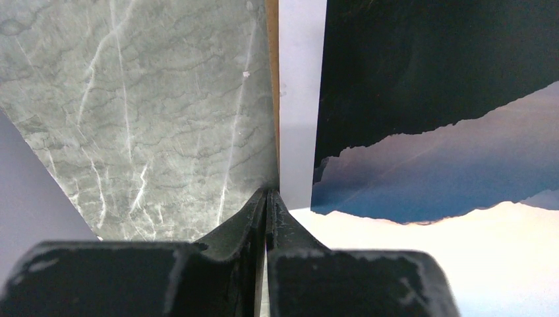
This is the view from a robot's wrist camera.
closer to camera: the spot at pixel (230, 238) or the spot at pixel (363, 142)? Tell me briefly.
The spot at pixel (230, 238) is nearer the lens.
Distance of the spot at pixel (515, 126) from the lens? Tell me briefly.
Around 11.0 cm.
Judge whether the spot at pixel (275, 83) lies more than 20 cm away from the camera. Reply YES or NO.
NO
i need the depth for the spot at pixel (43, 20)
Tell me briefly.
Depth: 11.2 cm.
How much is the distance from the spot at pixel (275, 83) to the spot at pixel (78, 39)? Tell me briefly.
Around 8.3 cm, point to point.
